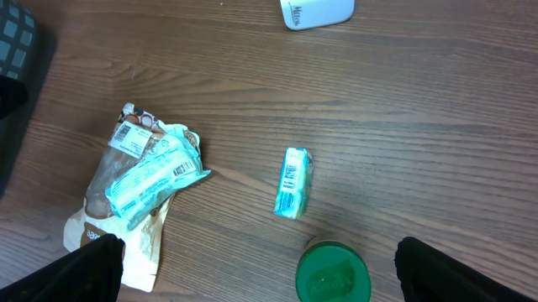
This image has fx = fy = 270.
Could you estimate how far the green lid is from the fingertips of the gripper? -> Looks like 0.170 m.
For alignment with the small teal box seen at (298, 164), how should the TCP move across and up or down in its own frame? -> Shift 0.032 m right and 0.065 m down.
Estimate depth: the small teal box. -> Close to 0.291 m.
